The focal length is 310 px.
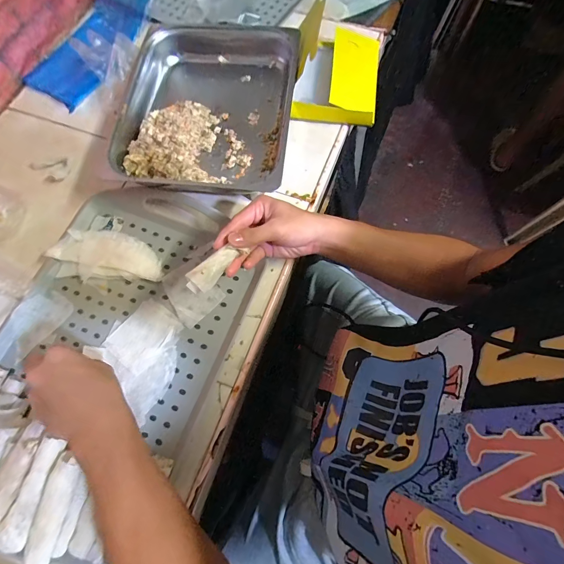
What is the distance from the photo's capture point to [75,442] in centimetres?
29.1

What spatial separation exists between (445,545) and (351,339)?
27.4 cm

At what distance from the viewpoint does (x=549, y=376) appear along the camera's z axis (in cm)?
21.2

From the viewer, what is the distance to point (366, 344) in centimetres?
44.6

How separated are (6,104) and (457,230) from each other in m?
1.607

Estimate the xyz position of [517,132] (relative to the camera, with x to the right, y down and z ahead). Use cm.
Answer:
(109.9, -70.1, 143.9)

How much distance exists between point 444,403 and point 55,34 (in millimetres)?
878

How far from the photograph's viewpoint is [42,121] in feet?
1.792

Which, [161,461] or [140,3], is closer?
[161,461]

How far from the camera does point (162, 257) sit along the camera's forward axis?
461 mm

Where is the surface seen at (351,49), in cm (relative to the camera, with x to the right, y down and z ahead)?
(12.6, -42.4, 56.1)

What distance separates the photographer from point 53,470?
0.307 meters

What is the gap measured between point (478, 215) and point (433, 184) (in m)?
0.253

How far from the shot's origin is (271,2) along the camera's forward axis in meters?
0.609

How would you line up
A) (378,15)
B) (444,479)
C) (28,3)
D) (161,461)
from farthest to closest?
1. (378,15)
2. (28,3)
3. (161,461)
4. (444,479)

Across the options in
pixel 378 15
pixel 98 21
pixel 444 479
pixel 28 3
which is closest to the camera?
pixel 444 479

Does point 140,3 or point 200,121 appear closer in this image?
point 200,121

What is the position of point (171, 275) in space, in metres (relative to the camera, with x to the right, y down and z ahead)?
(-0.159, -0.010, 0.444)

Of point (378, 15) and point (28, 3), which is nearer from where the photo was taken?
point (28, 3)

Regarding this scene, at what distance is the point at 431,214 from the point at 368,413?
1348 millimetres

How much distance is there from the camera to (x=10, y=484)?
0.307 meters

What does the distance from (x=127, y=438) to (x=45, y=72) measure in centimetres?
63.9

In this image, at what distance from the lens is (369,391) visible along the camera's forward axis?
405 millimetres
